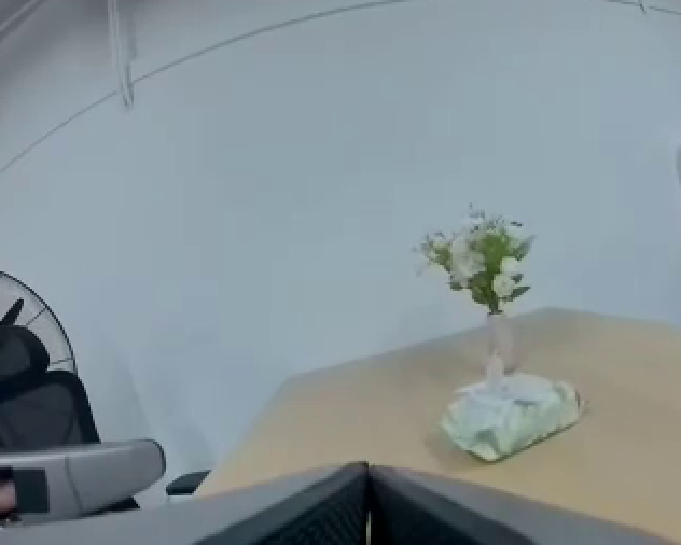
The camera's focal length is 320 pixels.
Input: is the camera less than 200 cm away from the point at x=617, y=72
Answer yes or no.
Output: yes
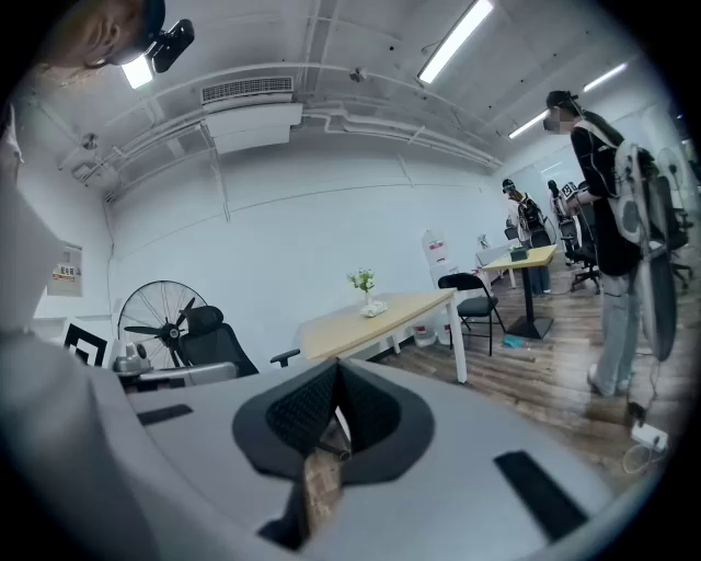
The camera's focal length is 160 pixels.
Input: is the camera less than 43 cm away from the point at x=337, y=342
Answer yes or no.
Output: no
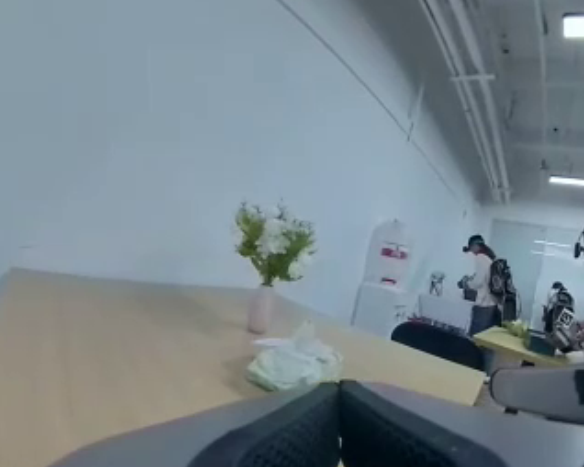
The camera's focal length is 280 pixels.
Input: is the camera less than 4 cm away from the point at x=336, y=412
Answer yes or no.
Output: no
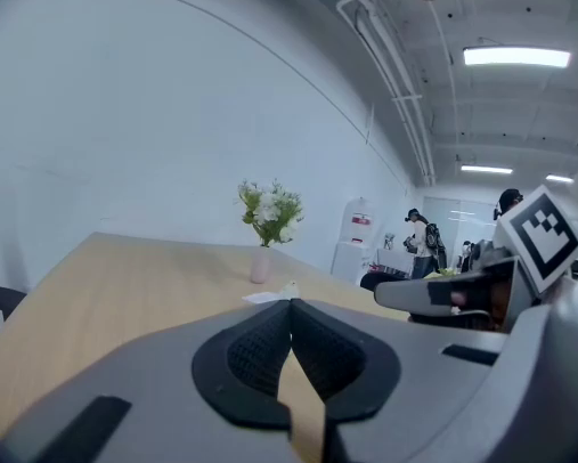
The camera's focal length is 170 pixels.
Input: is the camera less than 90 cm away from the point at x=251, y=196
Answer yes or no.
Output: yes
